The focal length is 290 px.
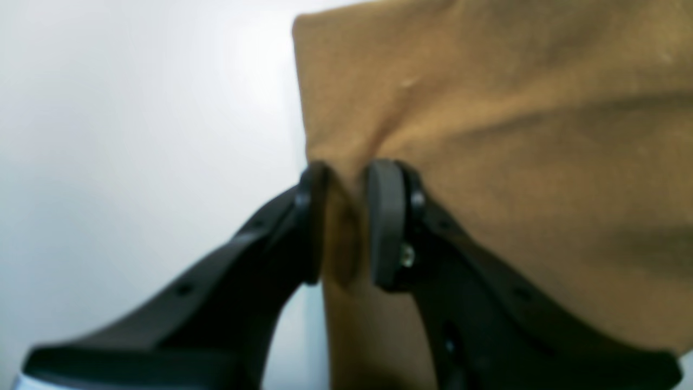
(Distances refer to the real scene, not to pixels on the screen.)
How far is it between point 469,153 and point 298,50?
0.079 m

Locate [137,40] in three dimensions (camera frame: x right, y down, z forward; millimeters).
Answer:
(-96, -70, 129)

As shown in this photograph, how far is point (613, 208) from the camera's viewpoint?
0.113 m

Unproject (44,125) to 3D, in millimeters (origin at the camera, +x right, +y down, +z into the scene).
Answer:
(-152, -36, 142)

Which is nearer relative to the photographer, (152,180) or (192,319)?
(192,319)

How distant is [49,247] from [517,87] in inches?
9.14

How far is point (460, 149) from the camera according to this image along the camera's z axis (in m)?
0.116

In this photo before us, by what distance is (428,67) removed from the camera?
117 millimetres

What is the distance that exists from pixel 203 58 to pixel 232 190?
0.185ft

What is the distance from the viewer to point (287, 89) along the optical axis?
0.118m

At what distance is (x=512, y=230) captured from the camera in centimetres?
11.7

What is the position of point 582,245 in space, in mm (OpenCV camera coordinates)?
(91, 19, 116)

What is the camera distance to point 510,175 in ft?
0.383

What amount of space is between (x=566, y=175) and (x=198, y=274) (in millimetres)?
131

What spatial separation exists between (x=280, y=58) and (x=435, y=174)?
0.077m

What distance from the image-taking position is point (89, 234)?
5.58 inches

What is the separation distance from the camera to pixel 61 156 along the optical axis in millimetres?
142

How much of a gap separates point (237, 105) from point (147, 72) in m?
0.047

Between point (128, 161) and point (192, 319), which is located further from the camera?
point (128, 161)

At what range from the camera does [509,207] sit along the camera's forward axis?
0.383ft
